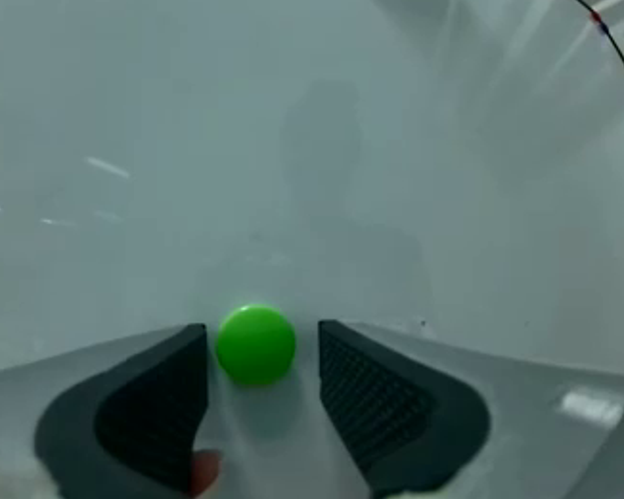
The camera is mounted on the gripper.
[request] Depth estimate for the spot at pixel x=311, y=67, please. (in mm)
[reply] It's 133 mm away.
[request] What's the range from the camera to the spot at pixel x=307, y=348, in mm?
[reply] Its depth is about 120 mm.
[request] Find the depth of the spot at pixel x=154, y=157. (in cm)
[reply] I'd say 10.4 cm.
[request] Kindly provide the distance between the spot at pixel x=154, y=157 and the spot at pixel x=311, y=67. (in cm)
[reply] Best guess: 9.4 cm.
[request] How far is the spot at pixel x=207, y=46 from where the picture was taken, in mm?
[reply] Estimated at 115 mm.
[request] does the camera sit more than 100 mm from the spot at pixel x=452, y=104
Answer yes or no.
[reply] Yes.
